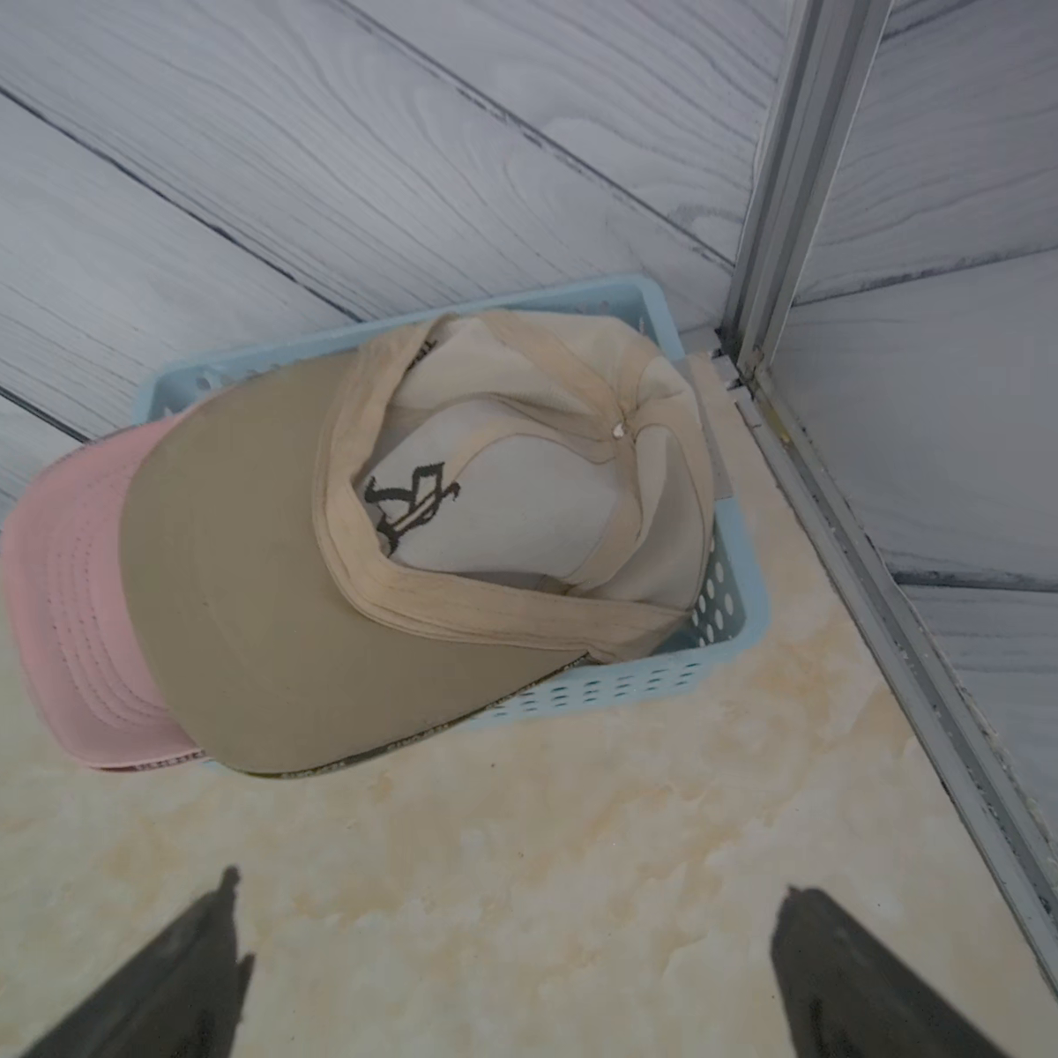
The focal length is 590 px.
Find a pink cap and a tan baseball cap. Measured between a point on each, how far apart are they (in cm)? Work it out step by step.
Pink cap: pixel (64, 587), depth ≈ 25.9 cm
Tan baseball cap: pixel (276, 567), depth ≈ 25.1 cm
Difference in the image plane ≈ 9.6 cm
Depth difference = 25.9 − 25.1 = 0.8 cm
Straight-line distance = √(difference in the image plane² + depth difference²) = √(9.6² + 0.8²) = 9.6 cm
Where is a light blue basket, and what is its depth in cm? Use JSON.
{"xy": [595, 689], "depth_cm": 27.4}
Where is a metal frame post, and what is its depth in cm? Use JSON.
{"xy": [778, 183], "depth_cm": 32.9}
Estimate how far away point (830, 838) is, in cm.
26.9
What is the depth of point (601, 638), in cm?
24.5
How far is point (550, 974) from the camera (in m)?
0.258
